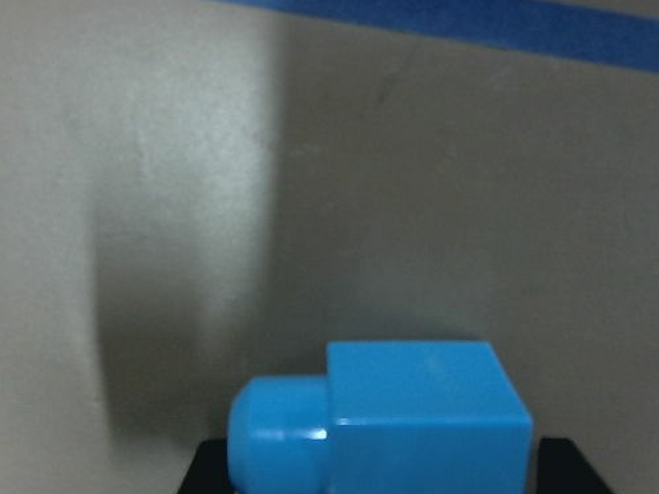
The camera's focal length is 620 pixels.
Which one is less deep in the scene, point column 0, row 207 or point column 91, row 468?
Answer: point column 0, row 207
